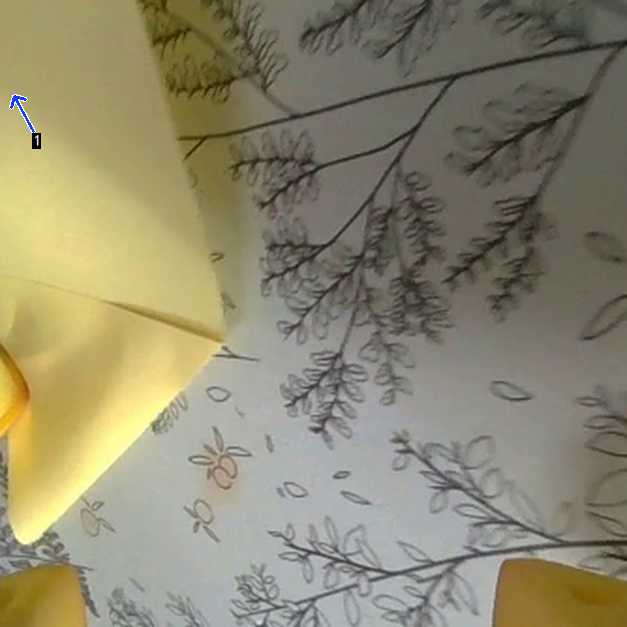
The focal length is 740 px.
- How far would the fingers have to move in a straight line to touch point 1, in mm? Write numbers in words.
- One hundred nine millimetres
